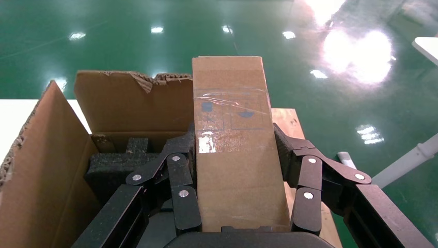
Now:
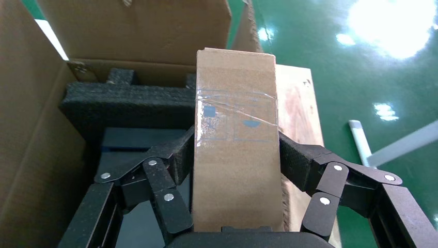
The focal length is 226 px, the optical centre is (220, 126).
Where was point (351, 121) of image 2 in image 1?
[340, 153]
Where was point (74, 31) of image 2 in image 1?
[99, 112]
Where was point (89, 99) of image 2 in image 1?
[112, 169]
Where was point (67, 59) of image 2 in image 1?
[91, 133]
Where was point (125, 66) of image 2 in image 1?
[141, 136]
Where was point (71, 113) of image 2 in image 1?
[93, 182]
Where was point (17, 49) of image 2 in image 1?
[58, 136]
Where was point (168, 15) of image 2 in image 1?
[179, 94]
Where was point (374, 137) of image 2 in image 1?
[363, 166]
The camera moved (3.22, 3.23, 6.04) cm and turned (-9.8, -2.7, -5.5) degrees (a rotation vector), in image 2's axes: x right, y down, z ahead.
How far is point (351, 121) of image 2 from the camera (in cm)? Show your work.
Same point in image 1: (340, 153)
Lens distortion: small
With the camera's turn undone = (340, 153) rotated by (9.8, 2.7, 5.5) degrees = (351, 127)
Disparity in y = 127 - 121 = 6 px, too small to triangulate
Depth by eye ≈ 134.8 cm
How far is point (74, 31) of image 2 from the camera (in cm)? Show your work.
Same point in image 1: (99, 112)
Lens distortion: small
With the camera's turn undone = (99, 112) rotated by (9.8, 2.7, 5.5) degrees = (113, 62)
Disparity in x = 113 - 74 = 39 px
Pixels from centre = 113 - 220 = -107 px
Depth = (focal length * move right - pixels from centre * move ahead) / disparity = (226 * 3.22 - (-107) * 6.04) / 39 = (727.72 - (-646.28)) / 39 = 1374 / 39 = 35.2 cm
